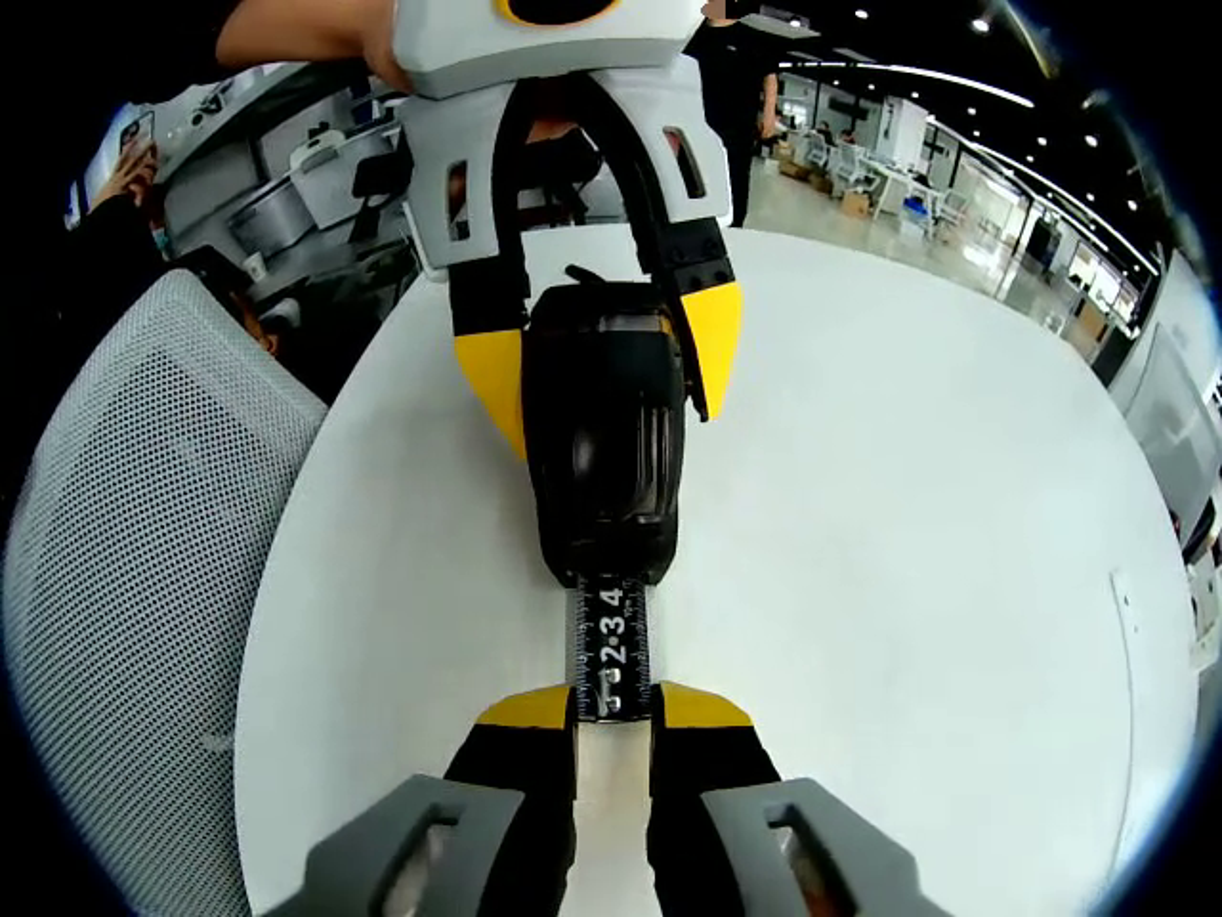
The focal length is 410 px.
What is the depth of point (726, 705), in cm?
8.4
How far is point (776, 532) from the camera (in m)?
0.157
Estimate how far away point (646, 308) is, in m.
0.109
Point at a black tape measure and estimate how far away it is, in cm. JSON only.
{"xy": [613, 629], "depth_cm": 12.3}
